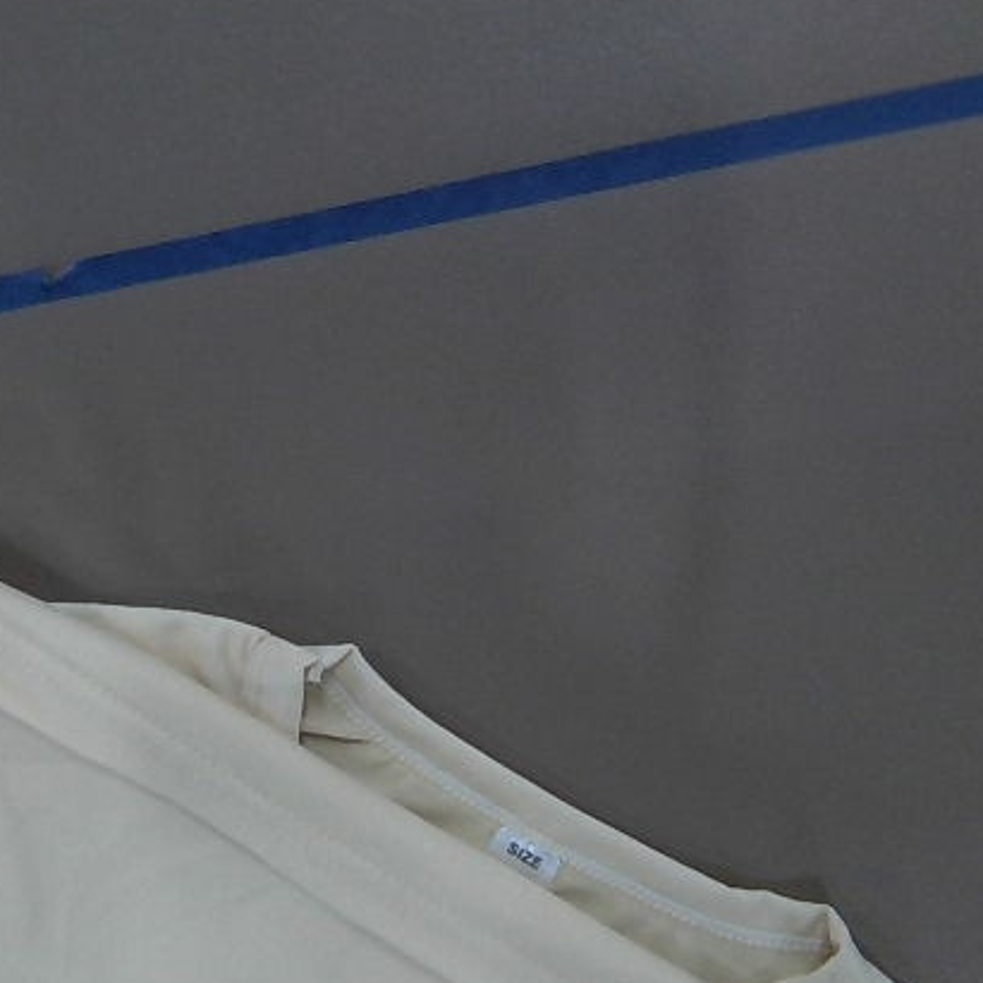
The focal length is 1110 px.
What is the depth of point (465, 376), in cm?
30.2
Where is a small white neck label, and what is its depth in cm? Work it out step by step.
Pixel: (527, 855)
Edges: (493, 838), (555, 869)
Span in pixels = sqrt((555 - 493)**2 + (869 - 838)**2) = 69 px
Actual span ~ 2.0 cm
Depth = focal length * actual span / span in pixels = 1110 * 2.0 / 69 = 32.2 cm
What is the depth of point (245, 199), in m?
0.301
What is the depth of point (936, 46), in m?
0.280
